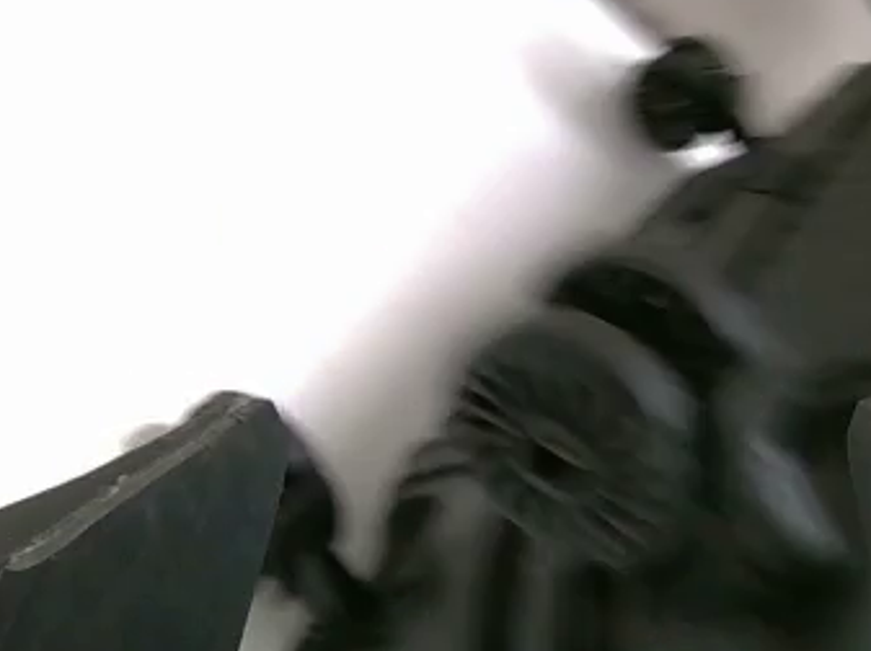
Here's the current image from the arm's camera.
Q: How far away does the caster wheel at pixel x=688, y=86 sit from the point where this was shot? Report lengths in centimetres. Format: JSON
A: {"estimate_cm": 51.6}
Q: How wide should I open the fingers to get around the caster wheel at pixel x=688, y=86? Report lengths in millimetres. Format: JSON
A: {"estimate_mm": 55}
